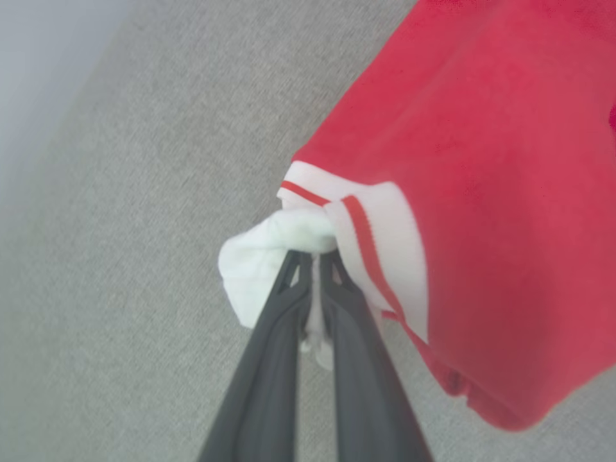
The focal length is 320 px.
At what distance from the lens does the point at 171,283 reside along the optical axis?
231 millimetres

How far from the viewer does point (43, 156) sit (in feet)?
0.925

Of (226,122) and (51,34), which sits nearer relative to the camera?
(226,122)

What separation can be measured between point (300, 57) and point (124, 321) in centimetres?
22.8

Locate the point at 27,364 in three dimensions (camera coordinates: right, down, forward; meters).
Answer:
(-0.238, 0.113, 0.275)

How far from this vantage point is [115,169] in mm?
251

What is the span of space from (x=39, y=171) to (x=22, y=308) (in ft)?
0.393

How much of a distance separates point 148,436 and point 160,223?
0.157m

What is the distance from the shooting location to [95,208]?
0.255 metres

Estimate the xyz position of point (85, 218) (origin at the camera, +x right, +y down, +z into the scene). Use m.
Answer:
(-0.176, -0.010, 0.258)

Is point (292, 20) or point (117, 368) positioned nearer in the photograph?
point (292, 20)

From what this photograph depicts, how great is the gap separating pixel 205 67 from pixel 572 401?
328 mm

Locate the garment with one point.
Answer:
(499, 212)

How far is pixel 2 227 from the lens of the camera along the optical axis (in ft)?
0.971

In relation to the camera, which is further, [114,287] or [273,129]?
[114,287]

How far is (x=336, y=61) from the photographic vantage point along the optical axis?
0.655ft

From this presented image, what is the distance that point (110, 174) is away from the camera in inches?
9.93

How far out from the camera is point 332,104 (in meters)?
0.199
